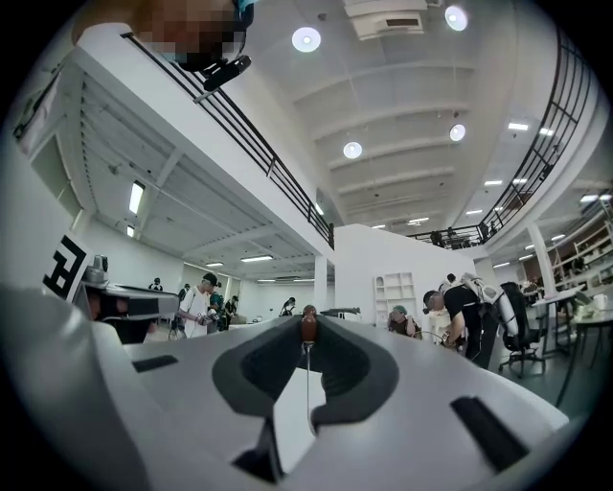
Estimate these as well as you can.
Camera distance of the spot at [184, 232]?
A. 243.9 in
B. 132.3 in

B.

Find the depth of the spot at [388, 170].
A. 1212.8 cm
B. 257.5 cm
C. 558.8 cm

C.

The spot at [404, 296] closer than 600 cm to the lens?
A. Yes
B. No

A.

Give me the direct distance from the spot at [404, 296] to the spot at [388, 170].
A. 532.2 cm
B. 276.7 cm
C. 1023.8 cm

A.

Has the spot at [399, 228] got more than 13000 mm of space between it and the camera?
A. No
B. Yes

A.

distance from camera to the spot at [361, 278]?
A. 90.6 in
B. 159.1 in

B.

